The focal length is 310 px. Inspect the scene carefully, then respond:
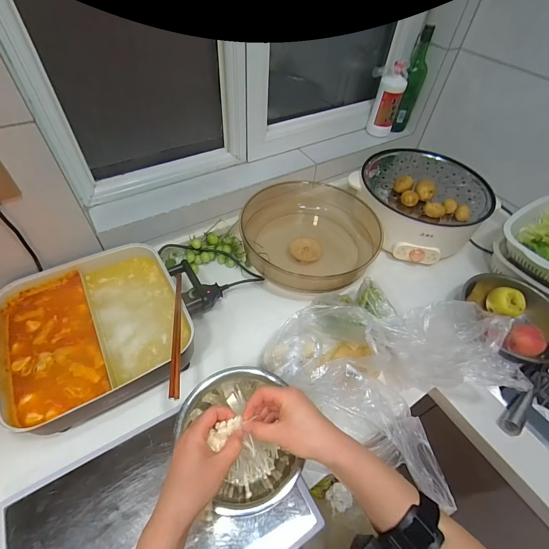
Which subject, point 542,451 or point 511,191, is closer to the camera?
point 542,451

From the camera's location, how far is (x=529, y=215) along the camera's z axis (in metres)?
0.756

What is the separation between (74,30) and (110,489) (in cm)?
74.5

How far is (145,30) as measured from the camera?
0.578 meters

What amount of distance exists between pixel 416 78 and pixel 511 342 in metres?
0.796

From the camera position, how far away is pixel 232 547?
0.447 meters

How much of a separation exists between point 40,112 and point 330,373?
2.271ft

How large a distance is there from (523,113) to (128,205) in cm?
111.7

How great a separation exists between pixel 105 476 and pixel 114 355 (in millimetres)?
187

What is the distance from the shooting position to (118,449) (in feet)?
1.681

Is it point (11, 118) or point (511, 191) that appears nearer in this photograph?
point (11, 118)

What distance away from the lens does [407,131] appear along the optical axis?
3.446 ft

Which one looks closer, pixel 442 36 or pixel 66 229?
pixel 66 229

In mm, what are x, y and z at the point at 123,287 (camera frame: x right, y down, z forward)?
(-320, 27, 657)

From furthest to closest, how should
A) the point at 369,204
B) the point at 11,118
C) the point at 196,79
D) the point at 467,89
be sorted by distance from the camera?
the point at 467,89 > the point at 369,204 > the point at 196,79 > the point at 11,118

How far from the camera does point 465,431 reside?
61.9 cm

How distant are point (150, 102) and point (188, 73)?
0.343ft

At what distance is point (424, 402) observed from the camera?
2.273 feet

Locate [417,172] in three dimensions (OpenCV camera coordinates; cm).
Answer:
(40.9, -29.0, 88.4)

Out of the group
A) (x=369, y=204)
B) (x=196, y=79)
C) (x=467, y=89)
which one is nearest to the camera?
(x=196, y=79)

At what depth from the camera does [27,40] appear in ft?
1.649

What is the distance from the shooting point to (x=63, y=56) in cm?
53.8

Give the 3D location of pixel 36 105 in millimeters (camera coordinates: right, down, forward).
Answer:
(-415, -294, 540)
